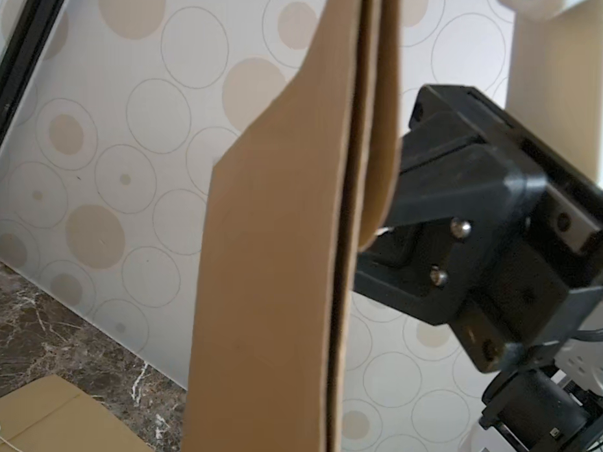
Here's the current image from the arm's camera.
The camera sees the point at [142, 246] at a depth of 760 mm.
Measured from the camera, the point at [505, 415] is 403 mm away.
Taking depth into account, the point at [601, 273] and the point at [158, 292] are 731 mm apart.
